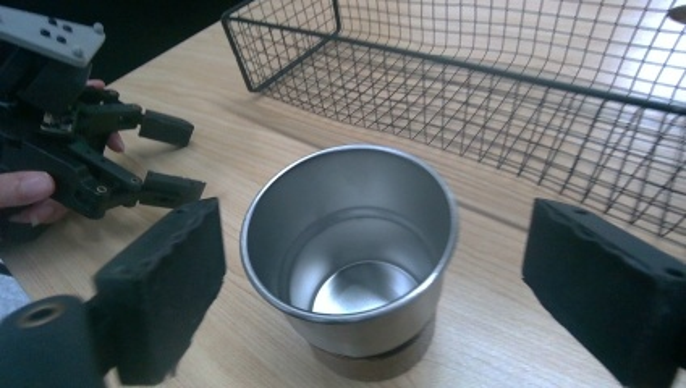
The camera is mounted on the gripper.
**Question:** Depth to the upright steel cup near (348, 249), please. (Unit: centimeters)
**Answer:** 19.3 centimeters.

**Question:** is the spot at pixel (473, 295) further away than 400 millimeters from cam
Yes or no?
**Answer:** No.

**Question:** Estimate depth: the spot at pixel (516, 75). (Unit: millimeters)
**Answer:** 169 millimeters.

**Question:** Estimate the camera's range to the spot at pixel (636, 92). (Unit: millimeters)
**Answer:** 267 millimeters.

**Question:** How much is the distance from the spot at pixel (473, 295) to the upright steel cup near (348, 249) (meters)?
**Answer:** 0.070 meters.

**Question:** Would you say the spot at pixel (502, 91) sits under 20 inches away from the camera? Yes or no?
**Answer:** Yes.

